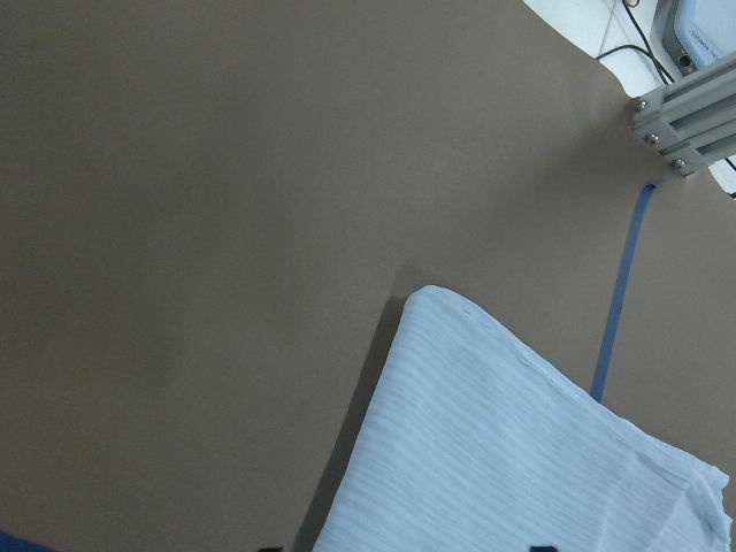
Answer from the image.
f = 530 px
The aluminium frame post at (680, 127) lies at roughly 378 mm from the camera.
Checking the surface at (315, 328) against the surface at (132, 451), the farther from the camera turns out to be the surface at (315, 328).
Seen from the camera, the surface at (193, 63) lies at a depth of 253 mm.
